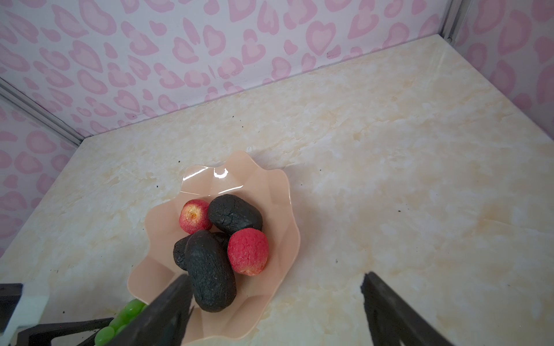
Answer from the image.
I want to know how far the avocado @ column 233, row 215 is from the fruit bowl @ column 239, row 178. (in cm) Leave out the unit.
7.7
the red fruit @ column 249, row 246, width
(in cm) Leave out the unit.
5.2
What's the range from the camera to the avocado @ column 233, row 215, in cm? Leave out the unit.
28.7
